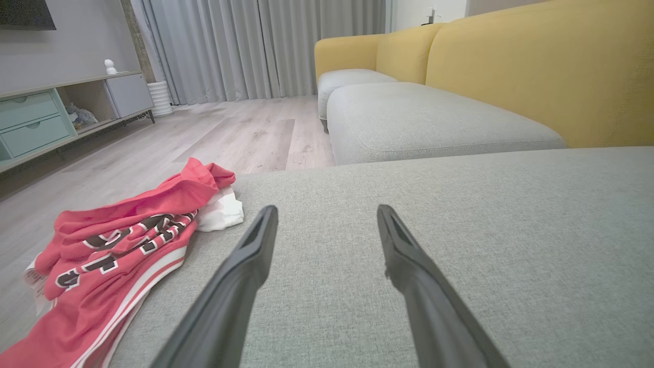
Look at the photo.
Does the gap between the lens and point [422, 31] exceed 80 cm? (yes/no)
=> yes
